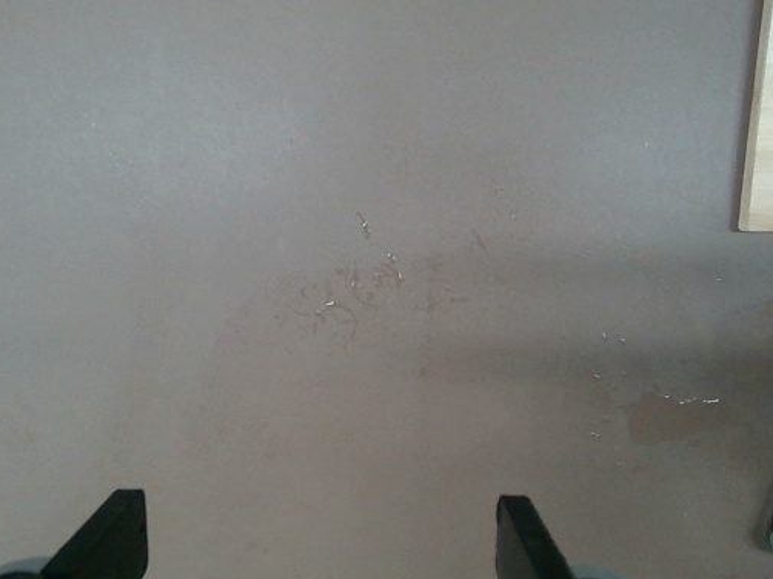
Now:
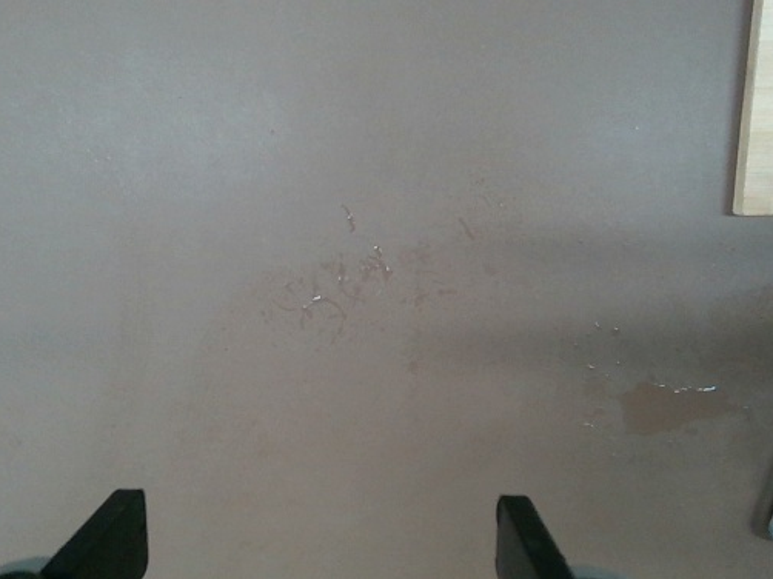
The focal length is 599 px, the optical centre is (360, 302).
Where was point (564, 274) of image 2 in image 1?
[573, 285]
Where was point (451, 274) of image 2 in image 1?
[463, 283]
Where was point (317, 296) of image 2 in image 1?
[331, 301]
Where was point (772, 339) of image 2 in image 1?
out of view
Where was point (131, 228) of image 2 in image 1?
[150, 231]
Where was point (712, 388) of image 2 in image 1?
[716, 401]
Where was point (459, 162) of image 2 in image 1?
[473, 174]
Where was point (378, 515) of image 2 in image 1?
[384, 519]
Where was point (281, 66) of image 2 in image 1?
[301, 77]
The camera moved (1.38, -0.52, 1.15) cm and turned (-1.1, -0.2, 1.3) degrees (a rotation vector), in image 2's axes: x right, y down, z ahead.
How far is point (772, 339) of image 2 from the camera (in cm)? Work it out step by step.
In image 1: out of view, so can't triangulate
Depth by eye ~ 56.8 cm
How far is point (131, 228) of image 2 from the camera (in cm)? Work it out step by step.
In image 1: (150, 231)
Lens distortion: small
Without the rotation = (150, 231) rotated by (1.1, 0.2, -1.3) degrees = (150, 224)
Disparity in x = 150 - 131 = 19 px
Pixels from centre = 150 - 360 = -210 px
Depth = (focal length * move right - pixels from centre * move ahead) / disparity = (599 * 1.38 - (-210) * 1.15) / 19 = (826.62 - (-241.5)) / 19 = 1068.12 / 19 = 56.2 cm
